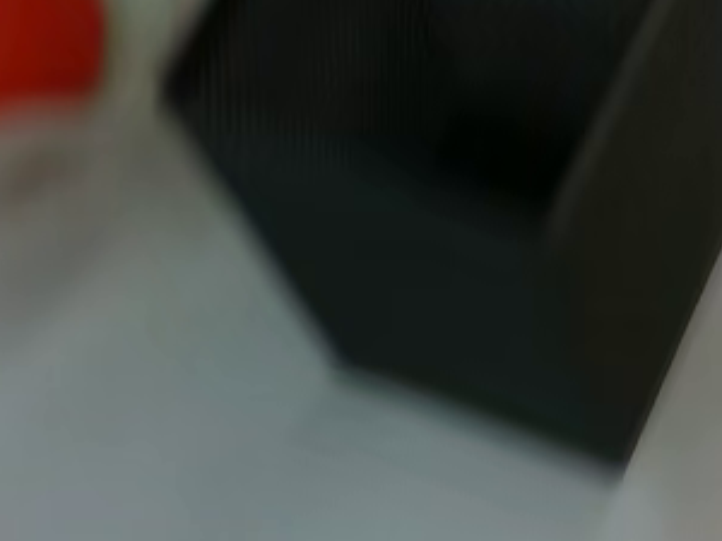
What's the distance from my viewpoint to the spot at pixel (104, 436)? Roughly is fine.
The spot at pixel (104, 436) appears at a camera distance of 35 cm.
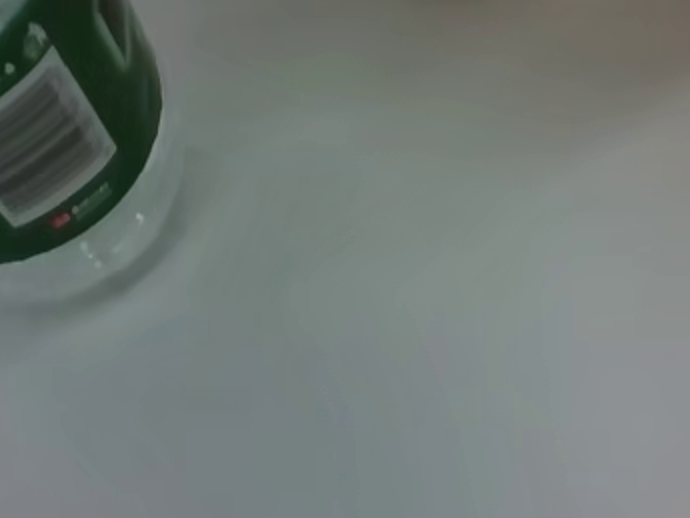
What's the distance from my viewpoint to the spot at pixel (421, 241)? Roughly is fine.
The spot at pixel (421, 241) appears at a camera distance of 23 cm.
